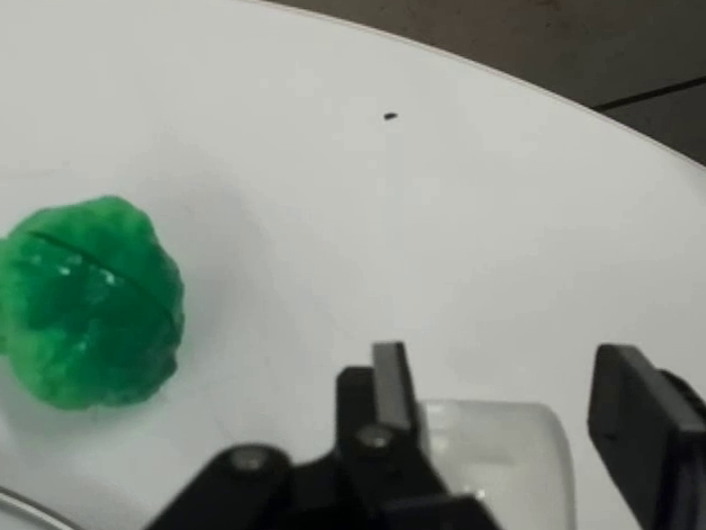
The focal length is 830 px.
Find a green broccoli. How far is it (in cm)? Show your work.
Position in the image: (81, 305)
Edges: (20, 220), (115, 407)
Span in pixels = √((115 − 20)² + (407 − 220)²) = 210 px
Physical span ≈ 5.1 cm
Distance = focal length × physical span / span in pixels = 830 × 5.1 / 210 = 20.2 cm
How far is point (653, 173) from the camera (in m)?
0.265
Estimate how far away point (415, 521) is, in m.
0.100
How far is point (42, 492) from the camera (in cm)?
22.5
